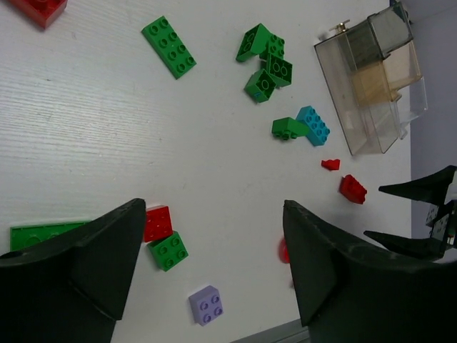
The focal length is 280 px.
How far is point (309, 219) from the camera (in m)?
0.11
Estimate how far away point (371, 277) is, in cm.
5.9
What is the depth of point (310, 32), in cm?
48.7
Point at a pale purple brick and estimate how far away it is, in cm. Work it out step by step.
Position in the image: (205, 301)
Edge pixels: (202, 289), (210, 320)
Size in the image = √((210 − 202)² + (320 − 289)²) = 32 px
Actual size ≈ 3.5 cm
Distance from the camera = focal length × actual size ÷ size in the image = 280 × 3.5 ÷ 32 = 30.6 cm
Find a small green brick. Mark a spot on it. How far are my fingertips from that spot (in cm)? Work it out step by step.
Where the fingertips would meet: pixel (213, 205), depth ≈ 14.9 cm
Small green brick: pixel (260, 86), depth ≈ 38.5 cm
Ahead = object depth − fingertip depth = 38.5 − 14.9 = 23.6 cm
Right of the fingertips ≈ 5.7 cm
Down from the fingertips ≈ -13.8 cm
Distance = √(ahead² + right² + down²) = √(23.6² + 5.7² + (-13.8)²) = 27.9 cm
